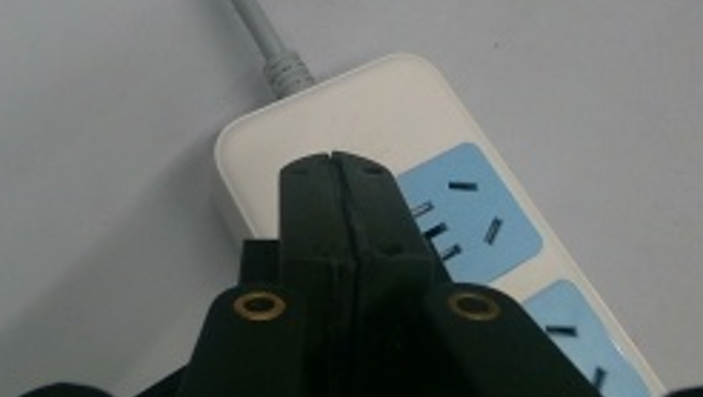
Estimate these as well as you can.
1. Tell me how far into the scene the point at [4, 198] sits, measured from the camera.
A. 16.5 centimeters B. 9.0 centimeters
A.
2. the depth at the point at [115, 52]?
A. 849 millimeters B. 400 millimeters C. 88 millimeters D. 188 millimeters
D.
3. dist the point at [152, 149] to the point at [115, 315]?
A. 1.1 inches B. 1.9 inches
B.
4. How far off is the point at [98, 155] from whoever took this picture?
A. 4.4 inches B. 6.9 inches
B.
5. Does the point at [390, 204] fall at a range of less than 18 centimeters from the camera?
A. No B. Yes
B.
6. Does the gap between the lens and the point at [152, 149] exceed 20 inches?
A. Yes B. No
B.
